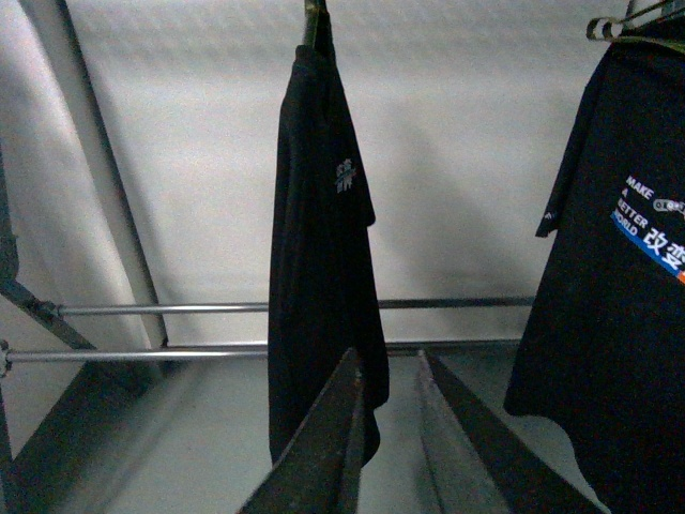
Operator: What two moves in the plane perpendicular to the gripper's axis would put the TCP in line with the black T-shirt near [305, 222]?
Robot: left: 3.6 centimetres, down: 6.2 centimetres
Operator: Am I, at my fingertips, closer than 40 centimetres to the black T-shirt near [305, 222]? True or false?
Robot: true
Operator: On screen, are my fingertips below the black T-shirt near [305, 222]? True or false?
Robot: true
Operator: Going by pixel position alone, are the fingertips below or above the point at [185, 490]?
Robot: above
